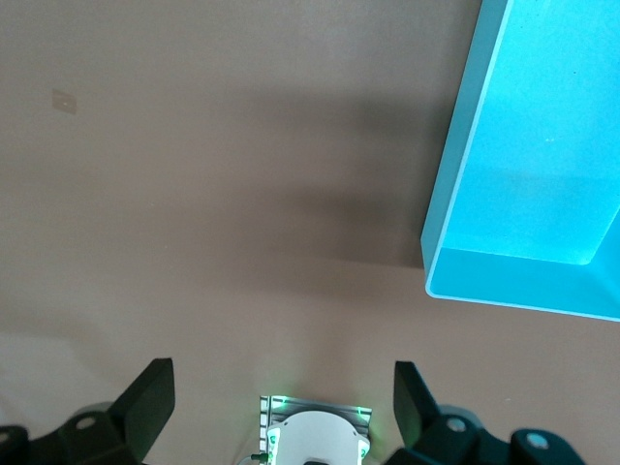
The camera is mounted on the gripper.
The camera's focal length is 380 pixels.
Find the distance between the spot at pixel column 280, row 418 and the camera. (in millimetres)
Depth: 680 mm.
Camera-wise, the spot at pixel column 519, row 329 or the spot at pixel column 343, row 405, which is closer?
The spot at pixel column 519, row 329 is in front.
depth from camera for the spot at pixel column 488, row 286
(in millimetres)
The camera is 426 mm from the spot at pixel column 488, row 286.
the spot at pixel column 484, row 266 further from lens than the spot at pixel column 454, row 146
yes
How far is the spot at pixel column 430, row 370 from where the picture was taken, in millimetres?
The depth is 596 mm.
